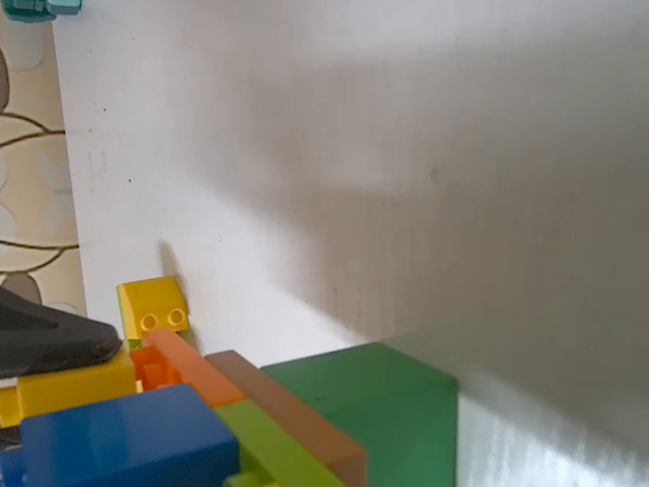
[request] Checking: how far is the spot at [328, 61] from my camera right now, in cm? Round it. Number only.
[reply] 15
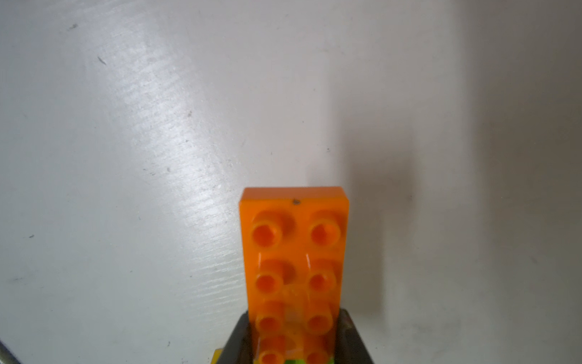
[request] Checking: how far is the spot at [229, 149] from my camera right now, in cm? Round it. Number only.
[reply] 14
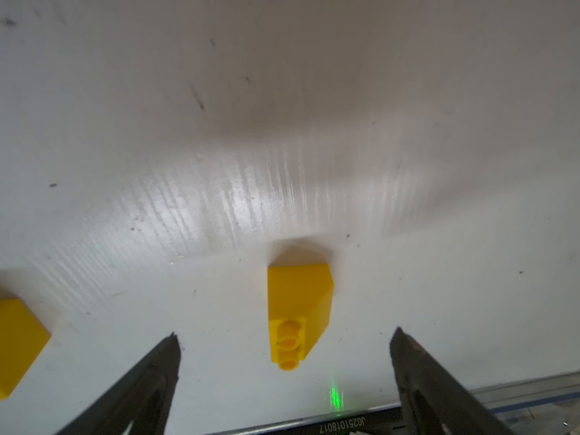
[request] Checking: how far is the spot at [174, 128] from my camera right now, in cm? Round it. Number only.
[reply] 9
